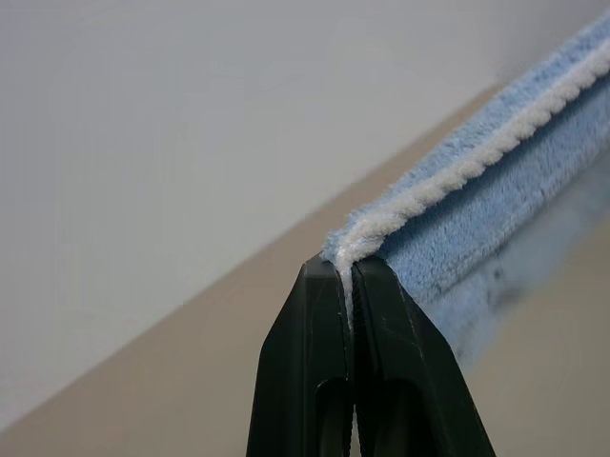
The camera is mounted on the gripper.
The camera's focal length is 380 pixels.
### Is the surface at column 555, row 160 farther from the camera than the surface at column 384, row 326, or is it the other way around?
surface at column 555, row 160

### hey which is further back, the surface at column 349, row 427 or the white stitched edging @ column 457, row 171
white stitched edging @ column 457, row 171

### Is the separation between the surface at column 406, row 279 and the camera under 20 centimeters?
Yes.

### What's the z-distance of the surface at column 355, row 302 from the camera in centimeters? Round it. Number only.
8

